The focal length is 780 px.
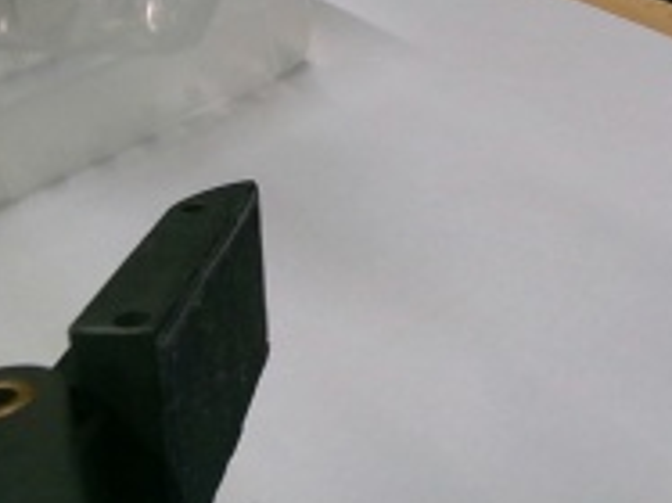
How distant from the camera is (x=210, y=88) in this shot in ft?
1.366

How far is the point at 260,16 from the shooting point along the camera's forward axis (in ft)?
1.341

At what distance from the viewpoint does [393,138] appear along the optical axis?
39.2 cm

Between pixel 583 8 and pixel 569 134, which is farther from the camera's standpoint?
pixel 583 8

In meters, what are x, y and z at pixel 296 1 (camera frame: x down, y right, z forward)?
(-0.136, -0.021, 0.420)

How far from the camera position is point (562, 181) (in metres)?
0.356

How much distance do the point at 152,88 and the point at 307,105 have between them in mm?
80

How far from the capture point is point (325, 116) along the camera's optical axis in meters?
0.412

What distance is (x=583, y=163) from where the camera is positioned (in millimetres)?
363

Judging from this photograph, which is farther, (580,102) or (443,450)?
(580,102)

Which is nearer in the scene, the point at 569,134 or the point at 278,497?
the point at 278,497

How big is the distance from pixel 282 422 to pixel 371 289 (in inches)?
2.67

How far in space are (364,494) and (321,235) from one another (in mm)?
124

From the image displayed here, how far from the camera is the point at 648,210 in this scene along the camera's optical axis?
13.18 inches

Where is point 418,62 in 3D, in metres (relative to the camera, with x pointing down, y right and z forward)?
(-0.110, 0.048, 0.445)

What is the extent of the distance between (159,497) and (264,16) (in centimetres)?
36.8

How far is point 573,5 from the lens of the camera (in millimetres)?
482
